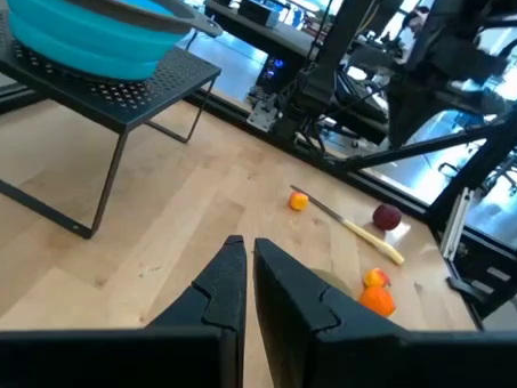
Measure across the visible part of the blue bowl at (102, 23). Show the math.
True size ≈ 18.6 cm
Opposite edges: (10, 28), (219, 28)
Size in pixels = 219 - 10 = 209 px
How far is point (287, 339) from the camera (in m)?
0.072
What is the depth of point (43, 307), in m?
0.291
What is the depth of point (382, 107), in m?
1.116
